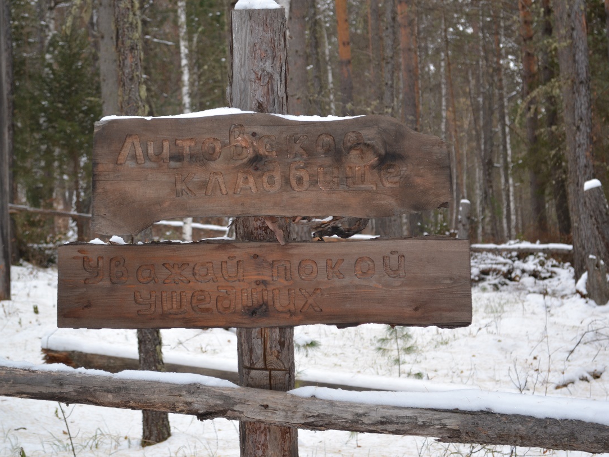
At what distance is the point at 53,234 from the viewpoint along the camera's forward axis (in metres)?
14.9

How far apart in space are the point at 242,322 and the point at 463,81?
29.7 meters

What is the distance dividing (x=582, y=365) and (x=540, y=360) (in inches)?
16.4

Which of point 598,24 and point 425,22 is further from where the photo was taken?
point 425,22

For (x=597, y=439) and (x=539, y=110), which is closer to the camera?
(x=597, y=439)

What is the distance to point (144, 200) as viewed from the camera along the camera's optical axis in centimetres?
249

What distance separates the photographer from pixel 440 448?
4201 mm

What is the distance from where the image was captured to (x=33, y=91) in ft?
55.0

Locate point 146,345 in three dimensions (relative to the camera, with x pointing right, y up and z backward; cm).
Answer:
(-131, -97, -465)

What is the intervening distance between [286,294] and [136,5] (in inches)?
132

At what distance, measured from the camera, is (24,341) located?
7.11 m

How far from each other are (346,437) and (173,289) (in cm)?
283

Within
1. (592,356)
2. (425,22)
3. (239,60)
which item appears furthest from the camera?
(425,22)

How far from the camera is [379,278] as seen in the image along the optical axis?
8.20 ft

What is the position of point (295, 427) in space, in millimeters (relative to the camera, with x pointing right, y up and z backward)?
(-44, -925, -2621)

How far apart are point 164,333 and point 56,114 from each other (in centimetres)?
1032

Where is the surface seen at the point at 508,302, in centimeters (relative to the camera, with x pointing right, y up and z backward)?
(333, -120, -929)

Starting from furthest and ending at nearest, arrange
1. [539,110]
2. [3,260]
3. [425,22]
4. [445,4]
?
[425,22]
[445,4]
[539,110]
[3,260]

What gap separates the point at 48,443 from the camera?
14.3ft

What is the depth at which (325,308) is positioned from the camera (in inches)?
97.7

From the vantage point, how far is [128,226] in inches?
97.4

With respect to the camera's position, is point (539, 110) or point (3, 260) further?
point (539, 110)

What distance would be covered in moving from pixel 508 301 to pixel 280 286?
25.1ft
